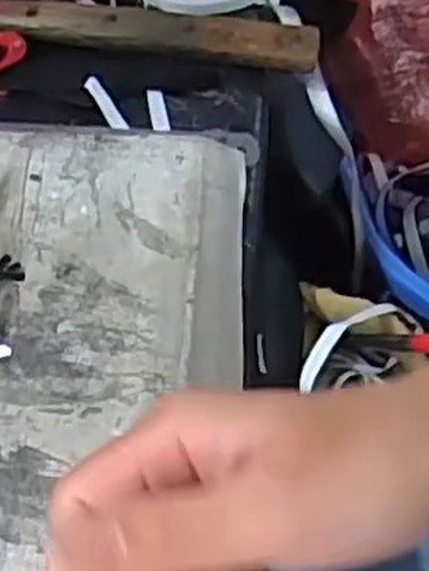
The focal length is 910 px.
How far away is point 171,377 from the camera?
33.7 centimetres

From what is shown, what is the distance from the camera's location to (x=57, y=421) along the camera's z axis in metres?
0.325

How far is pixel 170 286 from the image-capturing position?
36.3cm

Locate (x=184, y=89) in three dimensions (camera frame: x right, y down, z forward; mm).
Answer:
(-16, -104, 476)

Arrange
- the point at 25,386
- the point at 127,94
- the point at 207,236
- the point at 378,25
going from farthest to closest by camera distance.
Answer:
the point at 378,25 → the point at 127,94 → the point at 207,236 → the point at 25,386

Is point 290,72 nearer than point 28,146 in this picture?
No

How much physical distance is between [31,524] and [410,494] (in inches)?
5.06

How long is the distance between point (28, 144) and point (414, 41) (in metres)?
0.345

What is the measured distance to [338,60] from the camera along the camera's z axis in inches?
27.08

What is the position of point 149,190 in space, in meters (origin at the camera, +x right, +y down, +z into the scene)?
(-0.029, -0.042, 0.396)

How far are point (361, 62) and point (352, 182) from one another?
180 mm

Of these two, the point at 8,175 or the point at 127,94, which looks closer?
the point at 8,175

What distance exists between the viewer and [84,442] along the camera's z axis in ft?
1.051

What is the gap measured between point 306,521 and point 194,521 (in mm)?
27

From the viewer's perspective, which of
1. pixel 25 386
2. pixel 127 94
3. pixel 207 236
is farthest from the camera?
pixel 127 94

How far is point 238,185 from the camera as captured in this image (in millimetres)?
415

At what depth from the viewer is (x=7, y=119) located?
0.455 meters

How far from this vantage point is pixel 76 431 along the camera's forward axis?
0.323 m

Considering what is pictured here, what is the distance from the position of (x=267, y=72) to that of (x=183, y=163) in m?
0.110

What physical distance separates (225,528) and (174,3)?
0.365 metres

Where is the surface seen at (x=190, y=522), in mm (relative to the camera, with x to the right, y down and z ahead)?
(-6, 57, 226)

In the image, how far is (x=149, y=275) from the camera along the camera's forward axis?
1.200 feet
